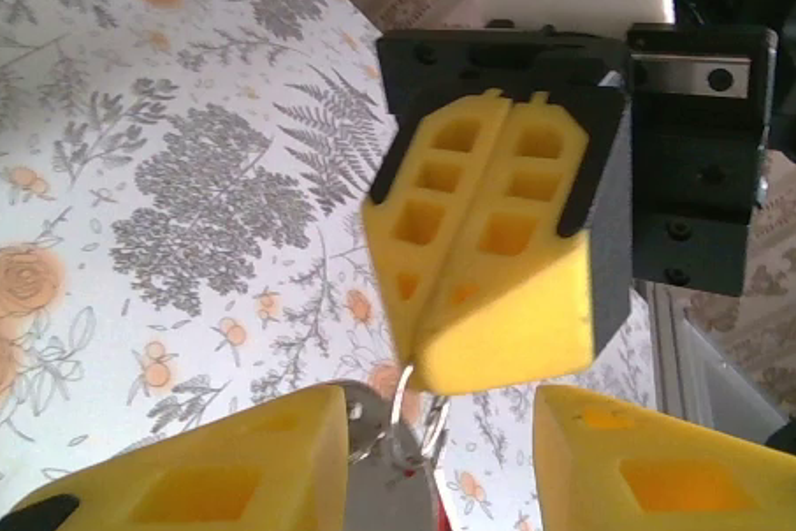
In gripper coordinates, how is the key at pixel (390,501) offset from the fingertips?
Left 0.4 in, down 1.9 in and forward 0.9 in.
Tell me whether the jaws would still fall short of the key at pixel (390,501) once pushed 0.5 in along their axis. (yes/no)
Yes.
